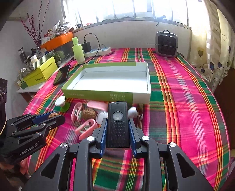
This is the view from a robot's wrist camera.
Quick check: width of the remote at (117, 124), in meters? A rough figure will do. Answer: Approximately 0.03 meters.
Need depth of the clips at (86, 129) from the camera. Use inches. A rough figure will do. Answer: 6 inches.
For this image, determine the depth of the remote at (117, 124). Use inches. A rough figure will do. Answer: 4 inches from the camera.
